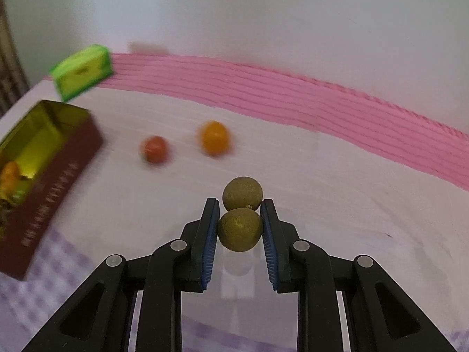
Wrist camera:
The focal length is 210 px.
Does nudging the brownish-green round fruit at x=239, y=230 on its right side, as the camera sees it, move it farther or closer, relative to the small red tomato at x=154, y=149?
Answer: closer
Suppose something hits the brownish-green round fruit at x=239, y=230 on the side next to the small red tomato at x=154, y=149. Does the brownish-green round fruit at x=239, y=230 move right or left in the image?
Answer: right
If the camera's near clipping plane were pushed steadily outward, which of the small red tomato at x=154, y=149 or the brownish-green round fruit at x=239, y=230 would get clipped first?
Answer: the brownish-green round fruit
